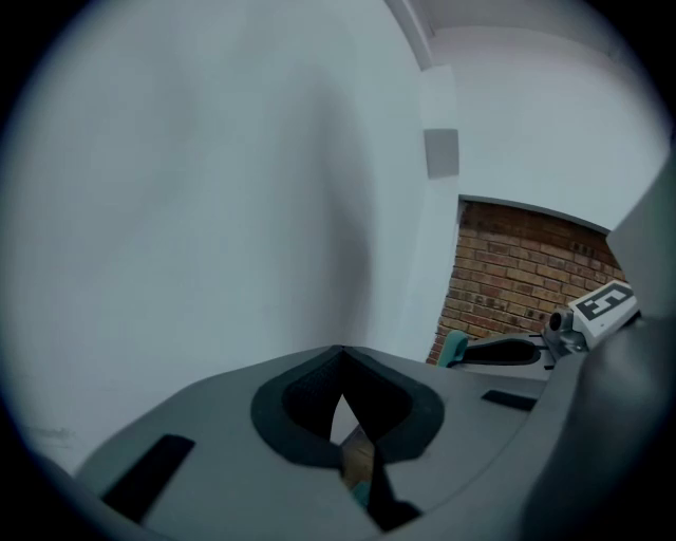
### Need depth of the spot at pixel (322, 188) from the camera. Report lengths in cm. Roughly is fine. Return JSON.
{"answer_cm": 19}

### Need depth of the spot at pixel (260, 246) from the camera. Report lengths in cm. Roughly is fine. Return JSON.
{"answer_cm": 14}

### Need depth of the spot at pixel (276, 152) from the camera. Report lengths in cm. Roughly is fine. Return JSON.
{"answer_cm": 13}

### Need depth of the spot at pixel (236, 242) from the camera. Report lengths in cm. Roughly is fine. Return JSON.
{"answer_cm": 12}

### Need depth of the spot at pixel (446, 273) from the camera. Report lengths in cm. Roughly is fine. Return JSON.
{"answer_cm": 63}

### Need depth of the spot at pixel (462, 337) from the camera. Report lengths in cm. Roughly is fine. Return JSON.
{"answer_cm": 12}

